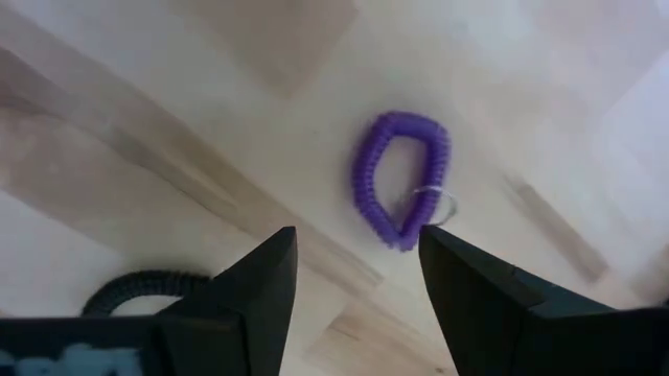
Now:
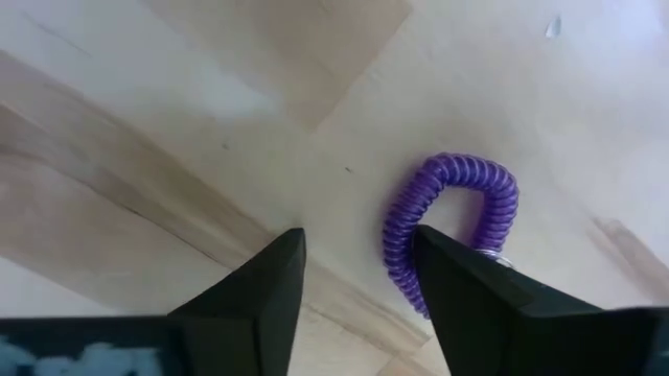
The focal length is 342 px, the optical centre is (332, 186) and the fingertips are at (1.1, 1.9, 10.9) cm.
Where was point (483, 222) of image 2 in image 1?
[427, 167]
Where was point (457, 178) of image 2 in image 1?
[403, 130]
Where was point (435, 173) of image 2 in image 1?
[387, 127]
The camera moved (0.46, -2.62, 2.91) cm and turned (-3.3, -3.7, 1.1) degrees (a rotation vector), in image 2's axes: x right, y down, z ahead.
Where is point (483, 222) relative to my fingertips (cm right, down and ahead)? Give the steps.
Match in image 1: (427, 167)
Lens distortion: small
With the camera's turn undone = (427, 167) rotated by (3.3, 3.7, -1.1) degrees = (451, 144)
Disparity in y = 144 - 222 = -78 px
Pixels from centre = 144 - 186 = -42 px
Depth = (focal length * move down - pixels from centre * move ahead) / disparity = (342 * (-2.62) - (-42) * 2.91) / (-78) = (-896.04 - (-122.22)) / (-78) = -773.82 / (-78) = 9.9 cm
Right of the camera = (x - centre x) * depth / focal length = (483 - 332) * 9.9 / 342 = 4.4 cm
Down from the camera = (y - centre y) * depth / focal length = (222 - 186) * 9.9 / 342 = 1.0 cm
From the fingertips = (right, down, depth) - fingertips = (4.4, 1.0, 9.9) - (1.1, 1.9, 10.9) = (3.3, -0.9, -1.0) cm
Would closing now pinch that exact spot? maybe
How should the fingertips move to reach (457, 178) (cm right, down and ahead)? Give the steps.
Match in image 1: (403, 130)
Lens distortion: small
With the camera's turn undone = (403, 130) rotated by (3.3, 3.7, -1.1) degrees = (426, 107)
Disparity in y = 107 - 178 = -71 px
Pixels from centre = 107 - 186 = -79 px
Depth = (focal length * move down - pixels from centre * move ahead) / disparity = (342 * (-2.62) - (-79) * 2.91) / (-71) = (-896.04 - (-229.89)) / (-71) = -666.15 / (-71) = 9.4 cm
Right of the camera = (x - centre x) * depth / focal length = (457 - 332) * 9.4 / 342 = 3.4 cm
Down from the camera = (y - centre y) * depth / focal length = (178 - 186) * 9.4 / 342 = -0.2 cm
From the fingertips = (right, down, depth) - fingertips = (3.4, -0.2, 9.4) - (1.1, 1.9, 10.9) = (2.3, -2.1, -1.5) cm
Would closing now pinch that exact spot? no
